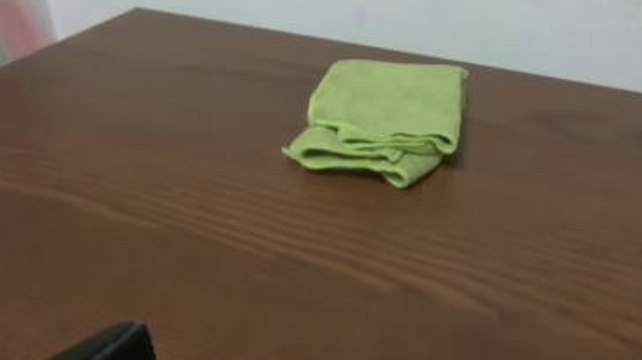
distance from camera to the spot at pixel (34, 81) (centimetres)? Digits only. 58
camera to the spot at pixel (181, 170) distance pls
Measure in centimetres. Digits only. 45
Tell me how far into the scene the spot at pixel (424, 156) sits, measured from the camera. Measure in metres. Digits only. 0.41
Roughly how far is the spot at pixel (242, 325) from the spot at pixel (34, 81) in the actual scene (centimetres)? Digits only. 39
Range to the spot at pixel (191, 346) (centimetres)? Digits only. 31
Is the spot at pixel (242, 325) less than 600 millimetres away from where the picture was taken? yes
